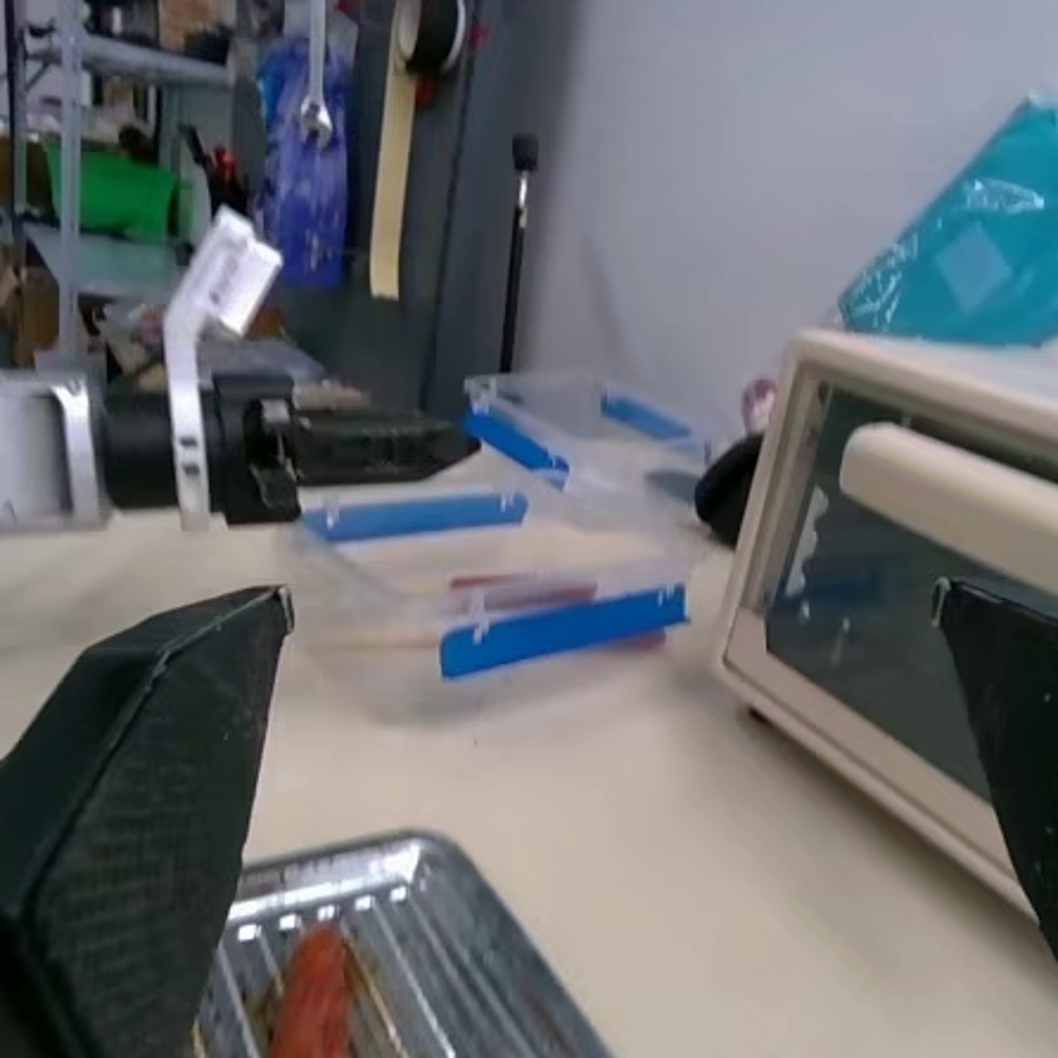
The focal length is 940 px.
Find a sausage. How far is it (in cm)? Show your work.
Pixel: (307, 1056)
Edges: (276, 1029), (346, 1043)
Size in the image = √((346 - 276)² + (1043 - 1029)²) = 71 px
Physical size ≈ 1.8 cm
Distance from the camera = focal length × physical size / size in the image = 940 × 1.8 / 71 = 23.8 cm
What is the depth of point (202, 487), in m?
0.36
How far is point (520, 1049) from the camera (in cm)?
26.4
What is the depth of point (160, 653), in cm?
7.3
